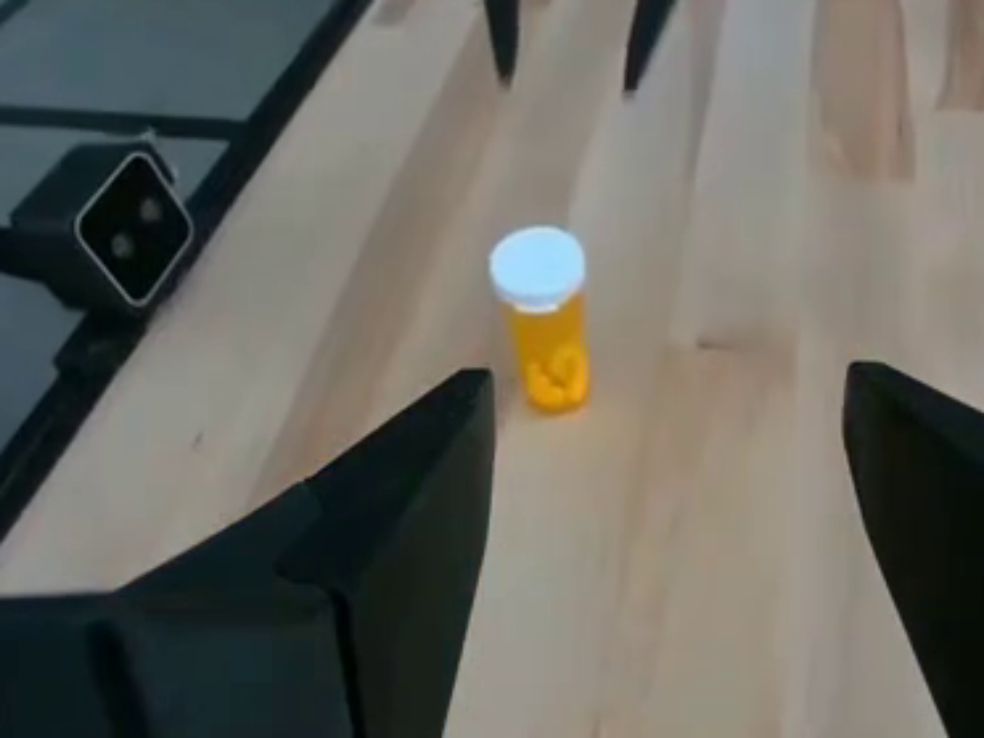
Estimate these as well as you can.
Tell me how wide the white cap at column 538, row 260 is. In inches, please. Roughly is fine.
Roughly 1 in
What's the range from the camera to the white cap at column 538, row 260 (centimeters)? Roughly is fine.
Roughly 24 cm
